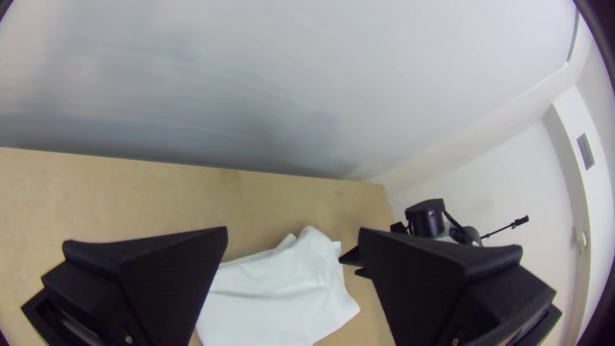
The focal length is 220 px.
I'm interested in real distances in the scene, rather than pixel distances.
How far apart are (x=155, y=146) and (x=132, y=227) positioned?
0.267m

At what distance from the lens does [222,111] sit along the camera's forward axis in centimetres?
41.6

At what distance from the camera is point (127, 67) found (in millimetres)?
241

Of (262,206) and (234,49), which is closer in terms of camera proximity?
(234,49)

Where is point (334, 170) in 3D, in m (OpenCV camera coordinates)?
(0.173, -0.027, 0.902)

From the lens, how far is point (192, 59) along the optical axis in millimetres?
282

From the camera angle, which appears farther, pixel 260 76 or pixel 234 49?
pixel 260 76

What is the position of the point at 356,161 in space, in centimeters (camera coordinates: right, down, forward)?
(25.9, -6.2, 86.3)

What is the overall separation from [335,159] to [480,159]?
147.8cm

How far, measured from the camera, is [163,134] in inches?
16.59

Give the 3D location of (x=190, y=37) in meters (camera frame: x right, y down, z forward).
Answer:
(-0.144, -0.198, 0.243)

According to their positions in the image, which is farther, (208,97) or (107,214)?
(208,97)

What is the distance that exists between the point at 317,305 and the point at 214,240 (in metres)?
0.371

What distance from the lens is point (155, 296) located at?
0.163ft

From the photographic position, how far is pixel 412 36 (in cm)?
30.4

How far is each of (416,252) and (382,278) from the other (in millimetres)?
27

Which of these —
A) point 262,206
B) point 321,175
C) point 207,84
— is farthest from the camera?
point 321,175

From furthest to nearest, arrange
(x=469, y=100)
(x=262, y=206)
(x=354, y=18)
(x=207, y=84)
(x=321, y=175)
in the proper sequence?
(x=321, y=175)
(x=469, y=100)
(x=262, y=206)
(x=207, y=84)
(x=354, y=18)

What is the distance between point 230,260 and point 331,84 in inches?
14.86

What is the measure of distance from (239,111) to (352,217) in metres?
0.395

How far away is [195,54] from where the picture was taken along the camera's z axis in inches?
10.80

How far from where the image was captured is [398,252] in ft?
0.237

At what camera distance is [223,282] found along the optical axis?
0.982ft
